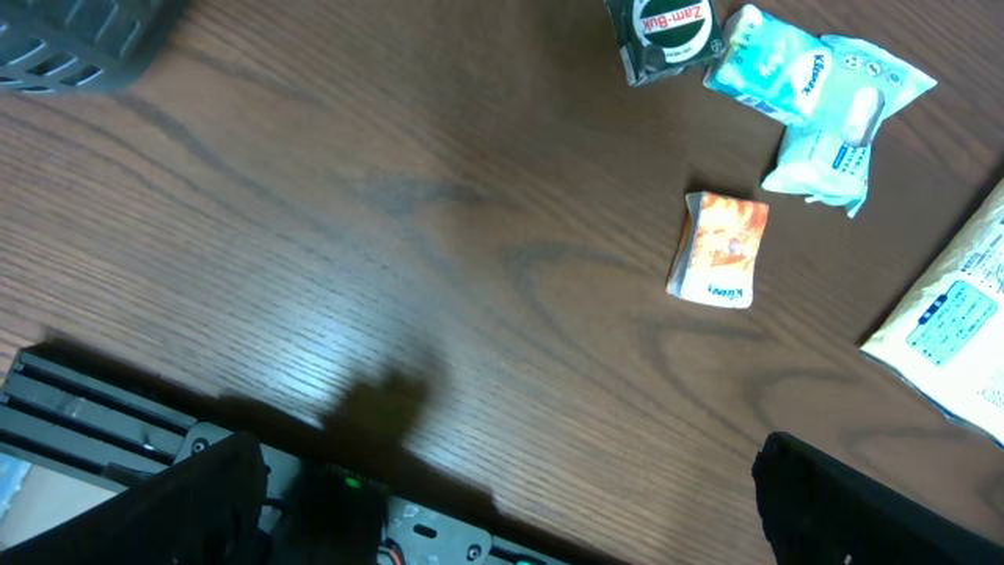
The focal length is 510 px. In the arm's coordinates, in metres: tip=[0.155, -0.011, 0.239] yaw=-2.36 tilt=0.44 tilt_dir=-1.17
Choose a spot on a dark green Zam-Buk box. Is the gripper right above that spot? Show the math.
Dark green Zam-Buk box: at (667, 30)
Going straight down, the gripper lands at: (439, 313)
Offset right in the image ≈ 0.145 m
Offset up in the image ≈ 0.186 m
Image right, in the arm's axes = (cos(yaw), sin(yaw)) = (cos(-2.36), sin(-2.36)) = (-0.710, -0.704)
Image up, in the arm's axes = (-sin(yaw), cos(yaw)) = (0.704, -0.710)
Move = offset right × image right + offset up × image up = 0.145 × (-0.710, -0.704) + 0.186 × (0.704, -0.710) = (0.028, -0.234) m
Goal = tip + move = (0.155, -0.011) + (0.028, -0.234) = (0.183, -0.245) m
Length of the move = √(0.028² + (-0.234)²) = 0.236 m
Lined up (within 0.02 m)? 0.236 ≥ 0.02, so no
